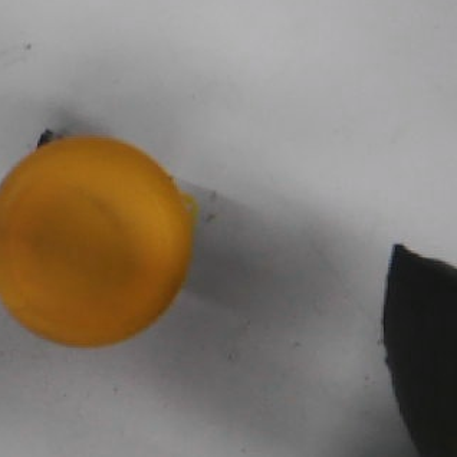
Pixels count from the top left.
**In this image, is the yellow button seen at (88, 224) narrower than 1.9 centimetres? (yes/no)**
no

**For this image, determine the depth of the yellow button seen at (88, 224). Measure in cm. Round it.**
13

